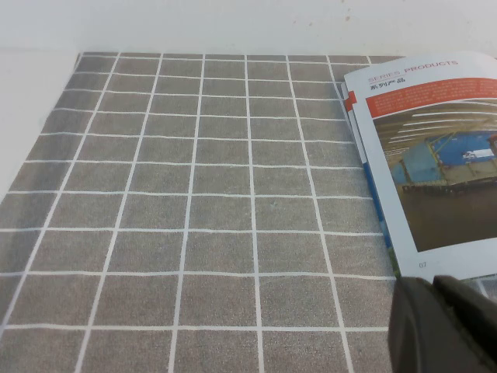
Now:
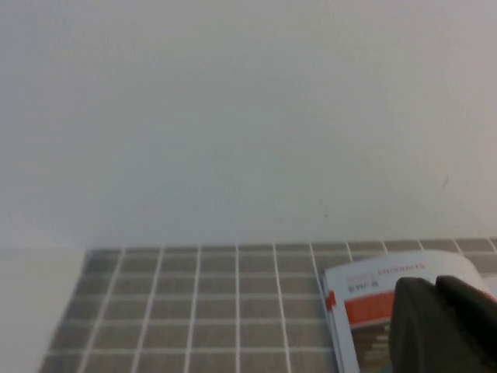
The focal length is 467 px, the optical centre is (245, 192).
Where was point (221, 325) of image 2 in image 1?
[231, 119]
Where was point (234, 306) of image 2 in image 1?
[245, 105]
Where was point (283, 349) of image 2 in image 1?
[298, 140]
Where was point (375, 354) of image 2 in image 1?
[401, 138]
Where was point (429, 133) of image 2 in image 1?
out of view
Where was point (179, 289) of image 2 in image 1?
[183, 89]
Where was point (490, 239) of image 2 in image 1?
out of view
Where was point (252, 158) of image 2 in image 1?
out of view
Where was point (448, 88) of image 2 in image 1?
out of view
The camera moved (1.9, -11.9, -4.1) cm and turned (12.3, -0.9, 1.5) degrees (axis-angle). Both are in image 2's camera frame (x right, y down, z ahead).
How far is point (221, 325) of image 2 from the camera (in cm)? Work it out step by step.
In image 1: (231, 119)
Lens distortion: small
With the camera's turn undone = (231, 119) rotated by (-12.3, 0.9, -1.5) degrees = (238, 220)
Disparity in y = 220 − 325 = -105 px
Pixels from centre = 220 − 192 = 28 px
Depth = (focal length × move down − pixels from centre × move ahead) / disparity = (467 × (-11.9) − 28 × (-4.1)) / (-105) = (-5557.3 − (-114.8)) / (-105) = -5442.5 / (-105) = 51.8 cm
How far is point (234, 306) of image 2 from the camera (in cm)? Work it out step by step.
In image 1: (245, 105)
Lens distortion: small
With the camera's turn undone = (245, 105) rotated by (-12.3, 0.9, -1.5) degrees = (251, 206)
Disparity in y = 206 − 306 = -100 px
Pixels from centre = 206 − 192 = 14 px
Depth = (focal length × move down − pixels from centre × move ahead) / disparity = (467 × (-11.9) − 14 × (-4.1)) / (-100) = (-5557.3 − (-57.4)) / (-100) = -5499.9 / (-100) = 55.0 cm
